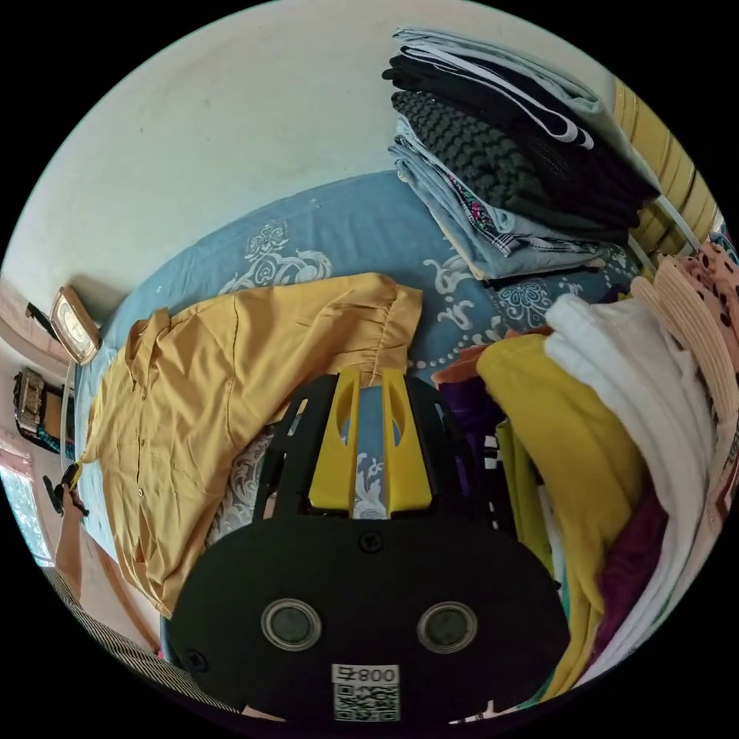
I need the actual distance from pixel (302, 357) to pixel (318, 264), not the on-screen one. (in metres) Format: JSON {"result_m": 0.205}
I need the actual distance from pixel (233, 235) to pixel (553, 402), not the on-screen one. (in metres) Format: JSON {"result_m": 0.739}
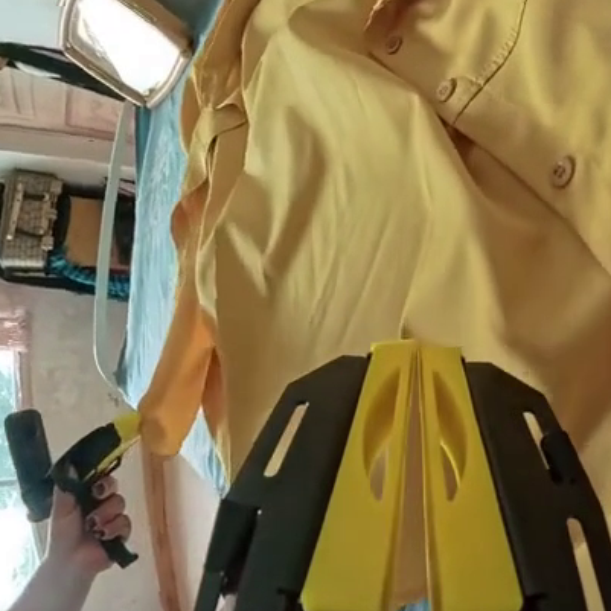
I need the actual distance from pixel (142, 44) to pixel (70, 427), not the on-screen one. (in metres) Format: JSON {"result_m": 3.183}
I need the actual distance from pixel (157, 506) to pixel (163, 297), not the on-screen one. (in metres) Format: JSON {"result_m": 3.344}
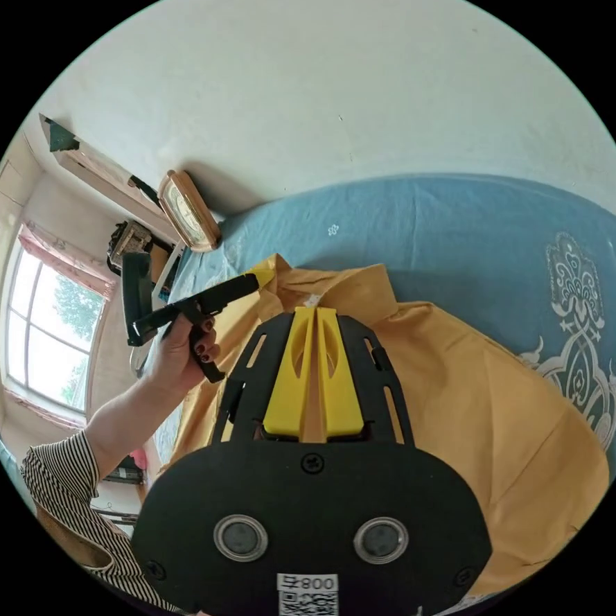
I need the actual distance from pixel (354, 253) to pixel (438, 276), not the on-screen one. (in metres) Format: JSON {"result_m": 0.150}
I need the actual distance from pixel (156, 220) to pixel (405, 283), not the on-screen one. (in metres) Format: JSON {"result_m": 2.416}
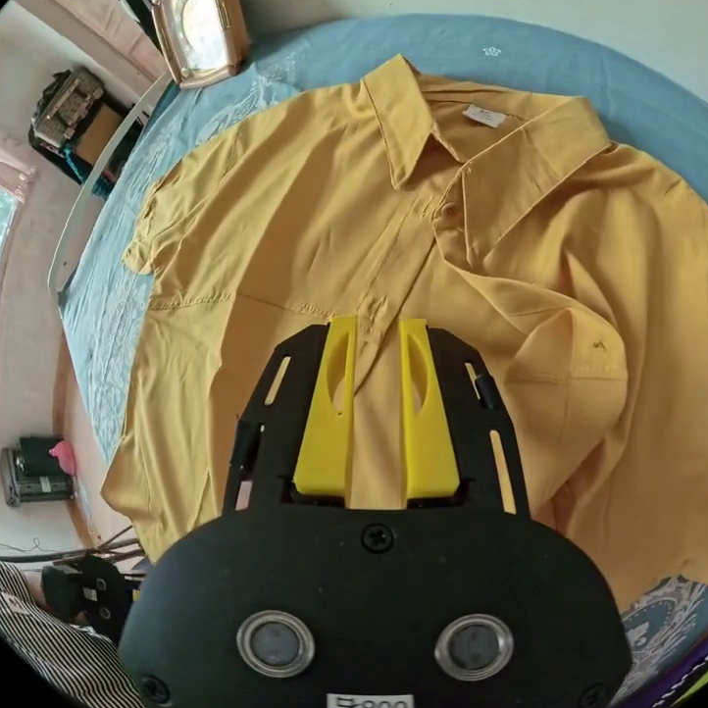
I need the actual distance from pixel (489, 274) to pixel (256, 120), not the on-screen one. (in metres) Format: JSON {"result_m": 0.440}
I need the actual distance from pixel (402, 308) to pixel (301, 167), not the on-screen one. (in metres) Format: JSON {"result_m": 0.213}
